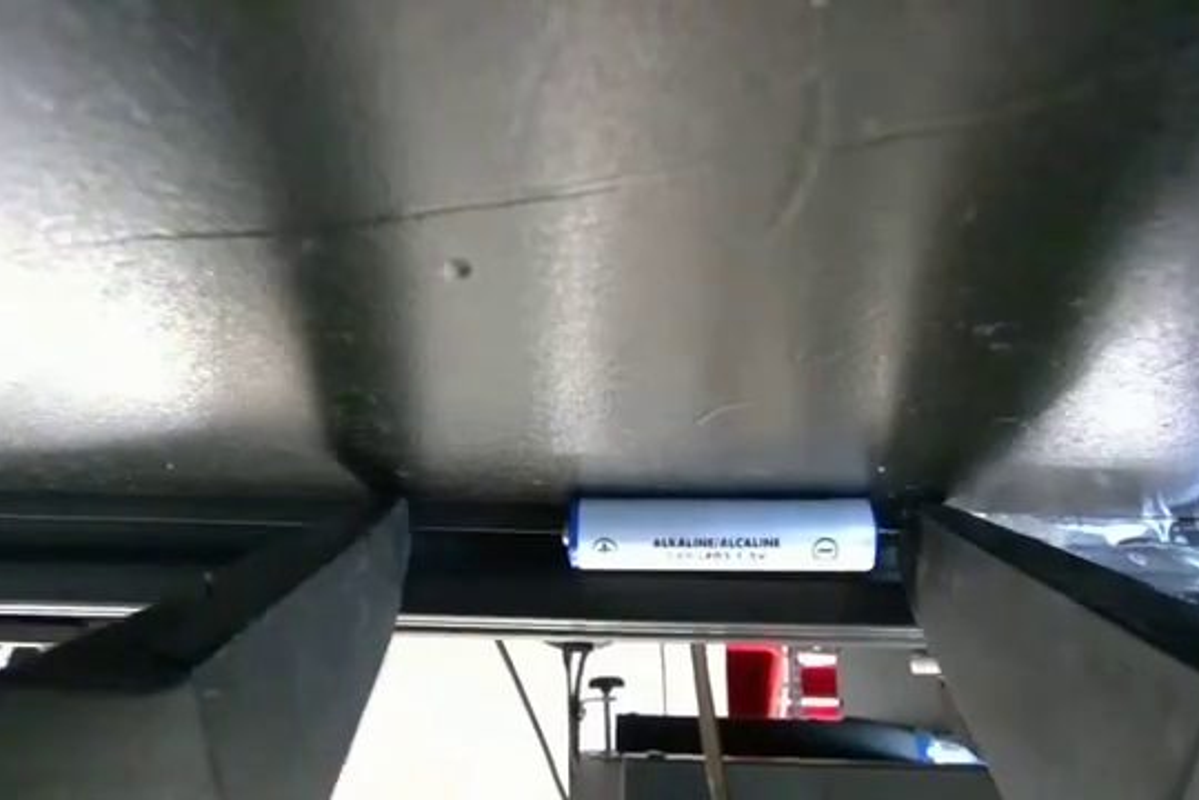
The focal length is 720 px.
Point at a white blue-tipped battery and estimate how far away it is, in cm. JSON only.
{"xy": [627, 534], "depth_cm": 10.5}
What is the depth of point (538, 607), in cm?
11.5
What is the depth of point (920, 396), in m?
0.075
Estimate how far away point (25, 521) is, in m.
0.117
